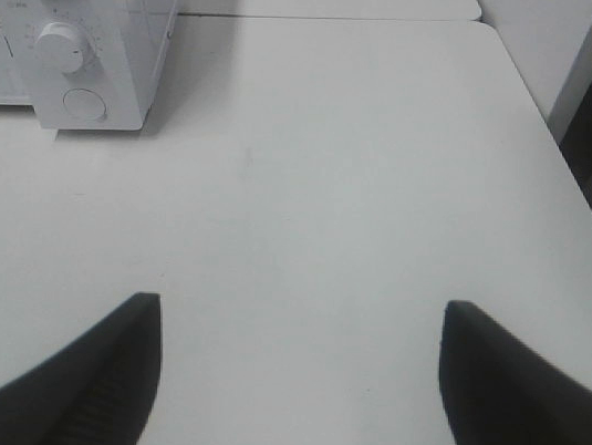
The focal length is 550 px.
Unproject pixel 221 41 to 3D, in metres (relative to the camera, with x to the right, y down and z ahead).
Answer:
(-0.089, -0.217, 0.655)

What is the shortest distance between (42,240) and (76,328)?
15.62 inches

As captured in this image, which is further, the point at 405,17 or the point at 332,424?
the point at 405,17

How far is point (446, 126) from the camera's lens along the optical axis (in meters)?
0.561

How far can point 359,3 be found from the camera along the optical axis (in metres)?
0.724

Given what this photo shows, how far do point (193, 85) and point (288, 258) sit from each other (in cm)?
25.4

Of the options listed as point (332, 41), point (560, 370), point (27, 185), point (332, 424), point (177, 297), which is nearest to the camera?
point (560, 370)

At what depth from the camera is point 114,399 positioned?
10.4 centimetres

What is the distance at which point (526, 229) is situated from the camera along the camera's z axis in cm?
47.3

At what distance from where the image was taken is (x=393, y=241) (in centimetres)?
46.0

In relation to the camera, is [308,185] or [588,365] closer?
[588,365]

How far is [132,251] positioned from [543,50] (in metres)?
0.465

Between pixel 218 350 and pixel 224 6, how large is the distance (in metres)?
0.489

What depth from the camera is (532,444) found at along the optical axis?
0.305ft

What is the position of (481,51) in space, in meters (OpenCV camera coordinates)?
(0.224, -0.206, 0.656)

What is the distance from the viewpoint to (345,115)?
0.569m

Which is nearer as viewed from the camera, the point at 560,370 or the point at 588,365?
the point at 560,370

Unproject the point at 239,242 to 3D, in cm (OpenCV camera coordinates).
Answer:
(-4.6, 1.7, 45.6)

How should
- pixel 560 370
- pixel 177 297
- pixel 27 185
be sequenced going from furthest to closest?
pixel 27 185, pixel 177 297, pixel 560 370

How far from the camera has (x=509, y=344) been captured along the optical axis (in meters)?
0.102

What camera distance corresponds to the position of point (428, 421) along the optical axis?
0.364 metres

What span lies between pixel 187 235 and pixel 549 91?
15.79 inches

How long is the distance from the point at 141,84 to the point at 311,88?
185 millimetres
